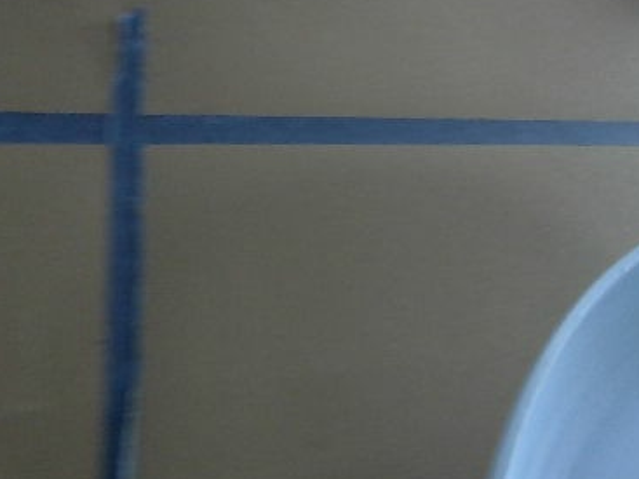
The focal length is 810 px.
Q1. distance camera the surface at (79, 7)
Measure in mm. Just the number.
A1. 263

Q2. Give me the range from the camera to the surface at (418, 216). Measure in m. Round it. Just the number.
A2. 0.28

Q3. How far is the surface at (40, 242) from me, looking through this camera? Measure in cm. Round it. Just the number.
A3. 24

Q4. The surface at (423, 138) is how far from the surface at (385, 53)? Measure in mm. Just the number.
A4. 34

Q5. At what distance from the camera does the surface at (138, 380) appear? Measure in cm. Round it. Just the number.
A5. 24

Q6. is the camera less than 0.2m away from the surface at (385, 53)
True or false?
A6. False.

